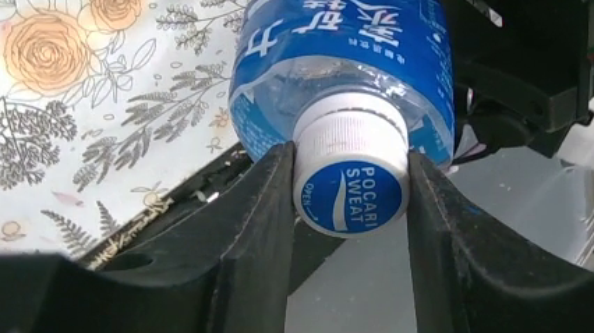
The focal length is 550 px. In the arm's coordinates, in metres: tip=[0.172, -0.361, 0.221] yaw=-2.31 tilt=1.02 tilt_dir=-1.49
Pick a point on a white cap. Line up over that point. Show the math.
White cap: at (350, 137)
Going straight down, the gripper lands at: (250, 133)
Error right in the picture ≈ -0.012 m (measured parallel to the ground, though from here the point appears right of the landing spot)
Error up in the picture ≈ 0.011 m
Picture right, in the arm's axes = (cos(yaw), sin(yaw)) = (cos(-2.31), sin(-2.31)) = (-0.674, -0.739)
Picture up, in the arm's axes = (-sin(yaw), cos(yaw)) = (0.739, -0.674)
Move = error right × picture right + error up × picture up = -0.012 × (-0.674, -0.739) + 0.011 × (0.739, -0.674) = (0.016, 0.001) m
New position = tip + move = (0.172, -0.361) + (0.016, 0.001) = (0.188, -0.360) m
Distance to move = √(0.016² + 0.001²) = 0.016 m
Lined up before the move (within 0.02 m)? 0.016 < 0.02, so yes
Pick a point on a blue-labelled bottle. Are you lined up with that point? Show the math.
Blue-labelled bottle: at (345, 56)
Going straight down, the gripper lands at: (250, 133)
Error right in the picture ≈ 0.012 m
Error up in the picture ≈ 0.027 m
Picture right, in the arm's axes = (cos(yaw), sin(yaw)) = (cos(-2.31), sin(-2.31)) = (-0.674, -0.739)
Picture up, in the arm's axes = (-sin(yaw), cos(yaw)) = (0.739, -0.674)
Move = error right × picture right + error up × picture up = 0.012 × (-0.674, -0.739) + 0.027 × (0.739, -0.674) = (0.012, -0.027) m
New position = tip + move = (0.172, -0.361) + (0.012, -0.027) = (0.184, -0.388) m
Distance to move = √(0.012² + (-0.027)²) = 0.030 m
Lined up (within 0.02 m)? 0.030 ≥ 0.02, so no
